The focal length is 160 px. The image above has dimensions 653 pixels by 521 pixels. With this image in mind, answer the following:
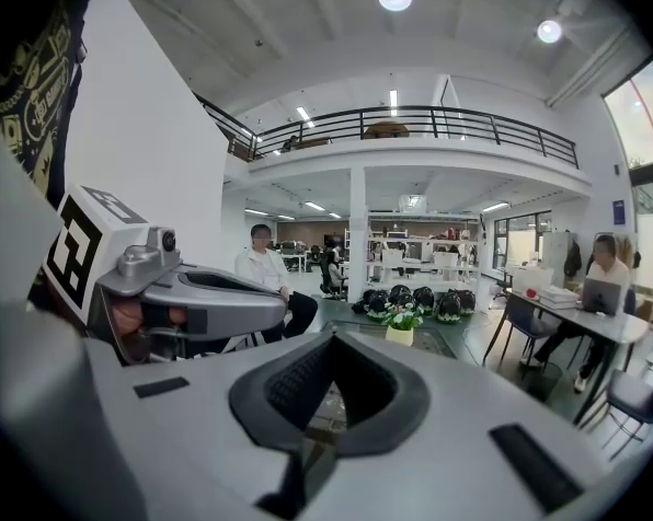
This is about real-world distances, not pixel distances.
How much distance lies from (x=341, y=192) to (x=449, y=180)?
114.30 inches

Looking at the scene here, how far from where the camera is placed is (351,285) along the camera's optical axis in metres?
2.744

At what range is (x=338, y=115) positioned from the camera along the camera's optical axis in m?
2.676

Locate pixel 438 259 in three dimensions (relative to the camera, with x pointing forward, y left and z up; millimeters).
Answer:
(2379, -1823, -1)

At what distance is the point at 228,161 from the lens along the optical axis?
283.4 centimetres

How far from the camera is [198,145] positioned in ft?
3.121

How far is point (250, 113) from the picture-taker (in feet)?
14.807

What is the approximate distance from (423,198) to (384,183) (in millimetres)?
1696

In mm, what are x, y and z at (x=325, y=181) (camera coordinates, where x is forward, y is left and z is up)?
(3823, 22, 1951)

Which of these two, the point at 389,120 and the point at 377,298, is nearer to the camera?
the point at 377,298

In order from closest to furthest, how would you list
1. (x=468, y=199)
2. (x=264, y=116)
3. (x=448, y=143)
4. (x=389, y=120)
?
(x=448, y=143) < (x=389, y=120) < (x=468, y=199) < (x=264, y=116)

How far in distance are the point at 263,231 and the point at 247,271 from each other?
0.433 m

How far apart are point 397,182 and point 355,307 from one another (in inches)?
121.91

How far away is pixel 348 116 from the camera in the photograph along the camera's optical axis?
2743mm

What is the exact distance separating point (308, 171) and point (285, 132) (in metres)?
1.402

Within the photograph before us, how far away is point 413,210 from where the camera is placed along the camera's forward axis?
96.21 inches

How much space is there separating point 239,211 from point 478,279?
6234 mm

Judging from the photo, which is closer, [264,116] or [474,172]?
[474,172]

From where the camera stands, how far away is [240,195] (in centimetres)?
480.7

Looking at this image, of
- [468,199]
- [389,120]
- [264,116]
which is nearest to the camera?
[389,120]

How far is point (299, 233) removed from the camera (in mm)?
7251

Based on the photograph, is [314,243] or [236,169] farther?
[314,243]

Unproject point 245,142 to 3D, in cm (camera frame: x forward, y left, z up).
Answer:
(337.3, 203.0, 290.8)
